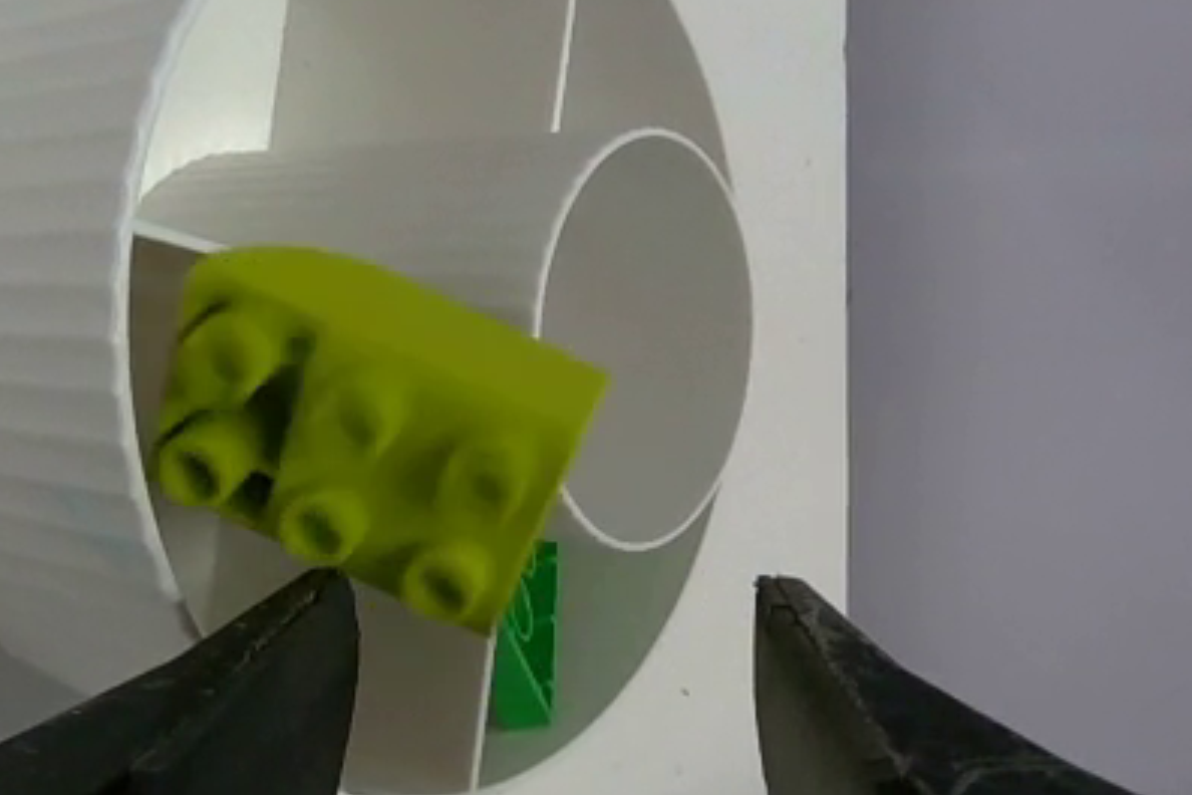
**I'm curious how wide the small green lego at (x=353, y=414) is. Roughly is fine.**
0.05 meters

